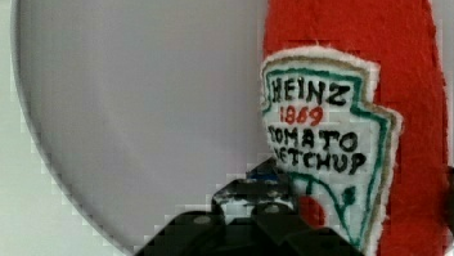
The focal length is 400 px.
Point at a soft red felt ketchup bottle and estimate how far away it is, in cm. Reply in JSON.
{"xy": [359, 76], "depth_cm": 13.9}
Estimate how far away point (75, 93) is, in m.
0.175
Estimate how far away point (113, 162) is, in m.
0.180
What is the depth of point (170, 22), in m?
0.176
